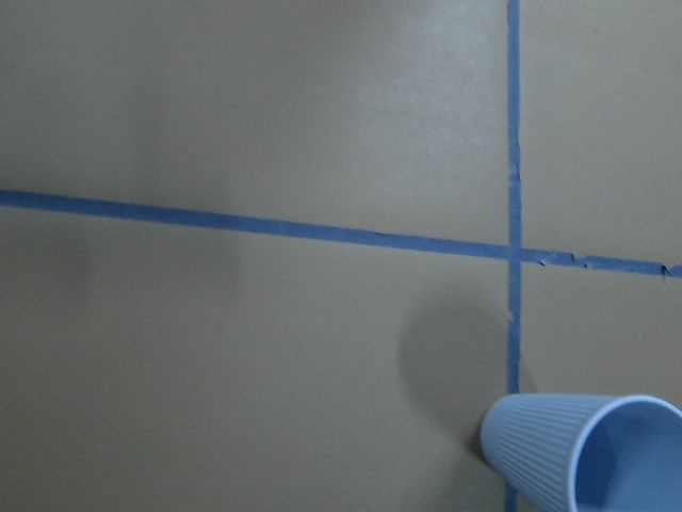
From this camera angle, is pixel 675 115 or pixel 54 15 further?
pixel 675 115

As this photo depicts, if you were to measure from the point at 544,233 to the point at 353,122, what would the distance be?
160 millimetres

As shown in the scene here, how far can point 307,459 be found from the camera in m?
0.31

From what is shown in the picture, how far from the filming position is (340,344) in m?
0.32

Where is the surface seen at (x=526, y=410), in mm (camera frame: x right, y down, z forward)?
(109, 89, 291)

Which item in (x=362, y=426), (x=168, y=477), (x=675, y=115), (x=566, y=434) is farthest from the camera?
(x=675, y=115)

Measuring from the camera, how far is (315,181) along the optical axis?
332 millimetres

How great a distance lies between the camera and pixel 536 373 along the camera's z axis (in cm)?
34.7

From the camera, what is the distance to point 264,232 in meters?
0.32

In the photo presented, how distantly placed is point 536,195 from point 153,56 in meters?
0.28

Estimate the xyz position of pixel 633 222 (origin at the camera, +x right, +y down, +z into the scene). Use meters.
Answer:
(0.224, -0.028, 0.380)

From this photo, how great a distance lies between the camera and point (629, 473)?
28.5cm

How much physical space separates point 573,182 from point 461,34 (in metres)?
0.14

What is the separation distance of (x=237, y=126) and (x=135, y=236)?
95mm

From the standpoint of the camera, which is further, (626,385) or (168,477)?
(626,385)

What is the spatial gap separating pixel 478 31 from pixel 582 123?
0.11m

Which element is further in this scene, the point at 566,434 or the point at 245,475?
the point at 245,475

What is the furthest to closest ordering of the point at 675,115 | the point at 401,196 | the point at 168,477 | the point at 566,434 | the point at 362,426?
the point at 675,115, the point at 401,196, the point at 362,426, the point at 168,477, the point at 566,434

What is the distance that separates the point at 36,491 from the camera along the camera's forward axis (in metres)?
0.28

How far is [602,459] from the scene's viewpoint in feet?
0.99

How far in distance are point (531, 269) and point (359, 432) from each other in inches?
6.57

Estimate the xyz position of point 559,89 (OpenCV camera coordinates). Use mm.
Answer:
(168, -131, 381)

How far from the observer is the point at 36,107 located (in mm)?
302
